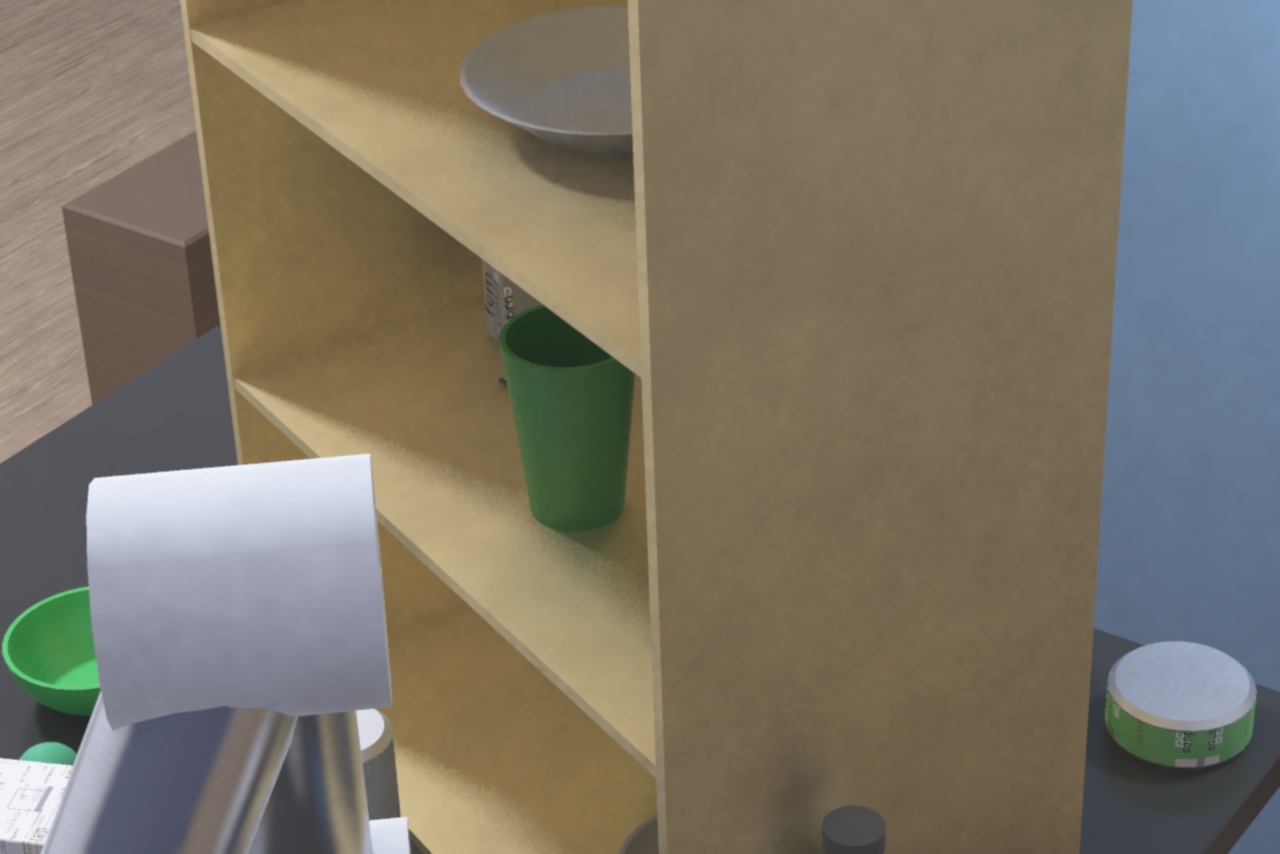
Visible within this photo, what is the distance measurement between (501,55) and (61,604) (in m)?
0.53

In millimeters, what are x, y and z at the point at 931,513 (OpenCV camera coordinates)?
(136, 40, 1338)

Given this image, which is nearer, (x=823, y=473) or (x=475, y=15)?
(x=823, y=473)

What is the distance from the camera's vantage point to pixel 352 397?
1607 mm

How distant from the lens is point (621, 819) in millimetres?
1621

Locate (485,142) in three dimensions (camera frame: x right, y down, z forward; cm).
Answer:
(-7.5, -13.7, 139.0)

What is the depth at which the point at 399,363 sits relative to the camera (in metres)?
1.64

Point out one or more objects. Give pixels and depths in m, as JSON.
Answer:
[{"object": "can", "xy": [1180, 705], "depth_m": 1.648}]

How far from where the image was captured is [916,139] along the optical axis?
1.23 meters

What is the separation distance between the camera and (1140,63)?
73.31 inches

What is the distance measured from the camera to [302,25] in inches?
59.71

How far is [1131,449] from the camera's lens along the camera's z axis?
6.591 ft

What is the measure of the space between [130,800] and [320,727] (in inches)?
3.55

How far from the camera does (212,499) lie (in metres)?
1.19

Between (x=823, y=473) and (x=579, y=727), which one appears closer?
(x=823, y=473)

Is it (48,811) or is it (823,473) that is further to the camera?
(48,811)

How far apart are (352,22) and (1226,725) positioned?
0.63 m

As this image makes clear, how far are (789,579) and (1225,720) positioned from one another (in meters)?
0.44
